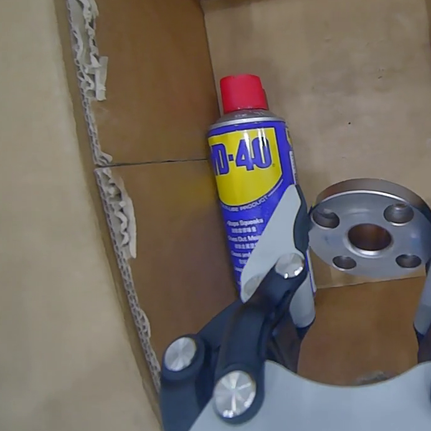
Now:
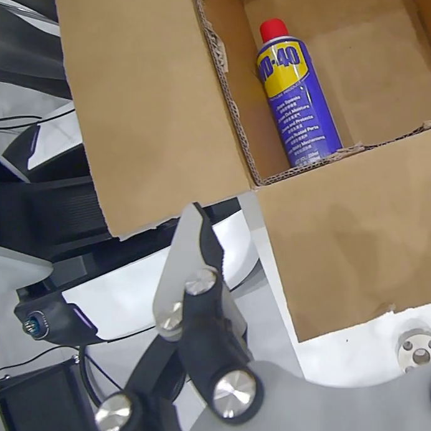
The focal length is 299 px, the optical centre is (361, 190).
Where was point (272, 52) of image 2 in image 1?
[231, 142]
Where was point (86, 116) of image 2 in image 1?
out of view
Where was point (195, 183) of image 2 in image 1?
[80, 423]
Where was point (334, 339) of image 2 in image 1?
out of view
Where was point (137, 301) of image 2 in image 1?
hidden
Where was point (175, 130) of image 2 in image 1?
[44, 348]
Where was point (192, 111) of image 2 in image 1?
[70, 326]
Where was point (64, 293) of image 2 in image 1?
out of view
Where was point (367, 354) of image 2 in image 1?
out of view
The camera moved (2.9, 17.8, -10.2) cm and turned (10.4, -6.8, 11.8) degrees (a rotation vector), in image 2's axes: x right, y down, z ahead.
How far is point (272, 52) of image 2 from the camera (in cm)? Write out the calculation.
Same point in image 1: (231, 142)
Lens distortion: small
Without the rotation = (231, 142) rotated by (-10.4, 6.8, -11.8) degrees = (270, 220)
Disparity in y = 220 - 52 = 168 px
Pixels from centre = 220 - 190 = 30 px
Depth = (focal length * move down - pixels from centre * move ahead) / disparity = (299 * 17.8 - 30 * (-10.2)) / 168 = (5322.2 - (-306)) / 168 = 5628.2 / 168 = 33.5 cm
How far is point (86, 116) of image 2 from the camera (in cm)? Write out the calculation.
Same point in image 1: out of view, so can't triangulate
Estimated depth ≈ 23.2 cm
